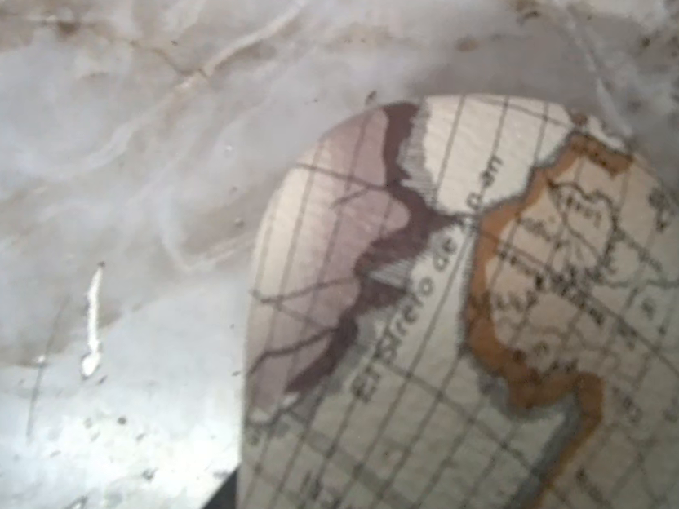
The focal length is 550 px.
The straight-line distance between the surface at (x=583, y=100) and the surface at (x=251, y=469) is 7.2 centimetres.
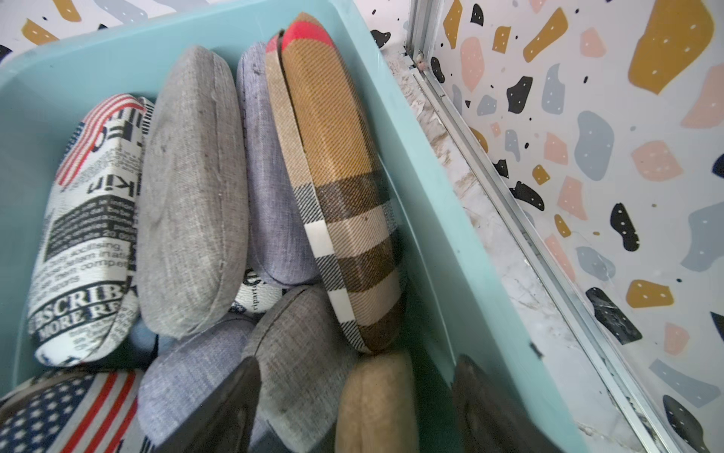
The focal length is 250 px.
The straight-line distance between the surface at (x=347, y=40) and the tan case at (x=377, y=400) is 18.0 centimetres.
